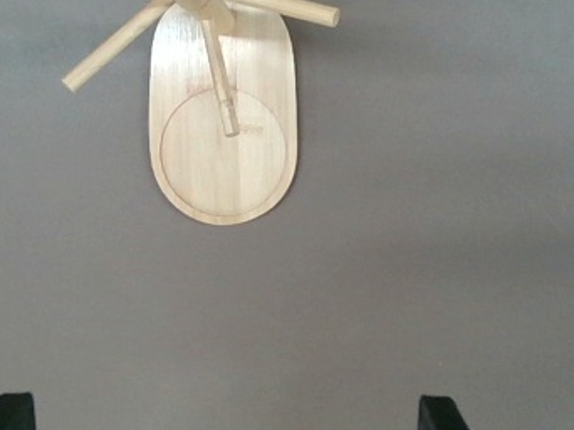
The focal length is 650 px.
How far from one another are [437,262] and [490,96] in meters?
0.166

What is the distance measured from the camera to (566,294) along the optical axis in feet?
2.118

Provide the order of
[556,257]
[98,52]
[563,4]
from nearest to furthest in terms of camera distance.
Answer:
[98,52] → [563,4] → [556,257]

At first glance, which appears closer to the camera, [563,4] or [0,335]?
[563,4]

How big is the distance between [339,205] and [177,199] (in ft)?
0.508

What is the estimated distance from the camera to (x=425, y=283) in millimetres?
642

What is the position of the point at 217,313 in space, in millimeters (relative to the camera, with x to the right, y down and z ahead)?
(-69, 97, 646)

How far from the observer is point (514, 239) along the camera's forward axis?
63.5cm

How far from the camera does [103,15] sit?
589 millimetres

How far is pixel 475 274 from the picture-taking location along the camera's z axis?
64.1cm

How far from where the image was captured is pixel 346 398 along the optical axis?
0.665 meters

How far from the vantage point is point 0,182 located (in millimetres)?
618

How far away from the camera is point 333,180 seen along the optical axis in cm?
62.2

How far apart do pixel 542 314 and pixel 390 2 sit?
337mm

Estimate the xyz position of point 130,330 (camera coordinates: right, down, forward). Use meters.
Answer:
(-0.157, 0.114, 0.649)

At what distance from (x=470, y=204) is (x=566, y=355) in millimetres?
184

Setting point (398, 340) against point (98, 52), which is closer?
point (98, 52)
